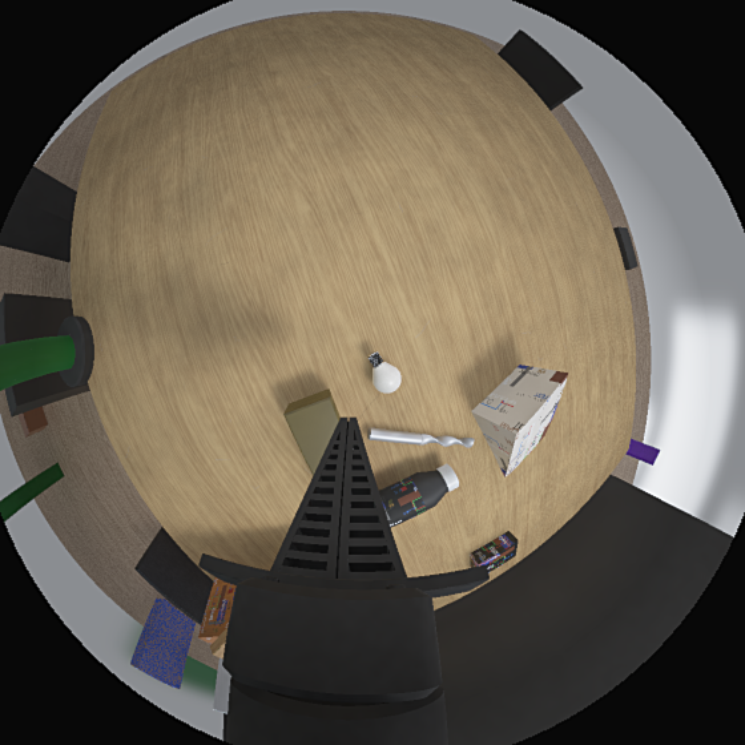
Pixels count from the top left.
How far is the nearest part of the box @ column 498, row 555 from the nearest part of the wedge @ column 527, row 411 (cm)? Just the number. 13.5
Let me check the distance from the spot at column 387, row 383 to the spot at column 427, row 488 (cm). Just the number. 11.5
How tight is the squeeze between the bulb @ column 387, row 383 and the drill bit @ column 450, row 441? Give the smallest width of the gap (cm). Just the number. 3.8
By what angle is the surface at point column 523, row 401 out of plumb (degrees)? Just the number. 0
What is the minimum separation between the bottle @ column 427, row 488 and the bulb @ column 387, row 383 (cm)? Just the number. 9.5
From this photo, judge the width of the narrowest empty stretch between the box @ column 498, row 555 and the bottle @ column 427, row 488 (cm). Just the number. 19.0
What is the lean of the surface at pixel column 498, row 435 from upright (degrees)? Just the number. 0
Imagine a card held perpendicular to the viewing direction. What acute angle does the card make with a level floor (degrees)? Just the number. 14
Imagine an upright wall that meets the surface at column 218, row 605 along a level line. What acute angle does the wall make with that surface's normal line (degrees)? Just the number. 90
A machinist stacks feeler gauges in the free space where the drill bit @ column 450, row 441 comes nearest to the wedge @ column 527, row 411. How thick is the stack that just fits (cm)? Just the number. 1.5
